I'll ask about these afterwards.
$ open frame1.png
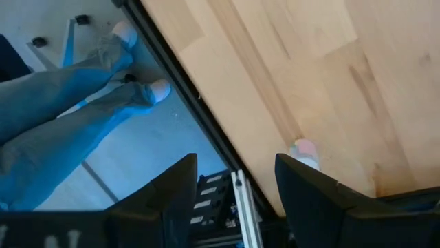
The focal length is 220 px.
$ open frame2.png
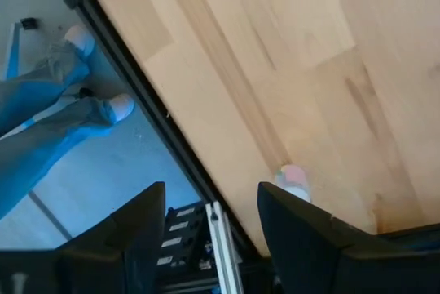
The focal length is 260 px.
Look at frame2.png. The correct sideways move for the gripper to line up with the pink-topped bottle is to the right.
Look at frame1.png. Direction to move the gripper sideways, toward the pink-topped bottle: right.
